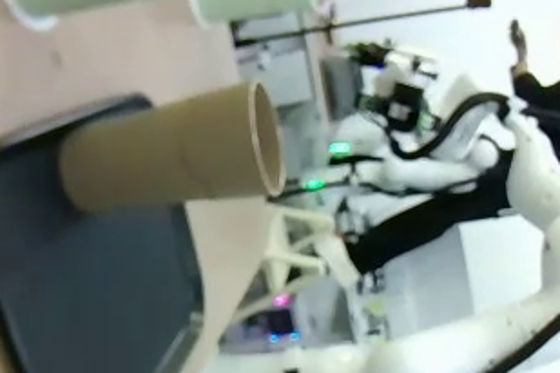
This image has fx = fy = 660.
(1) Longest visible extent of the tan cup at pixel 203,147? Roughly is fine.
Solution: I'd guess 17 centimeters.
(2) open gripper how much for the tan cup at pixel 203,147? Roughly is fine.
Solution: I'd say 7 centimeters.
(3) Tell me the distance from the camera to the tan cup at pixel 203,147. Roughly is fine.
Solution: It's about 45 centimeters away.
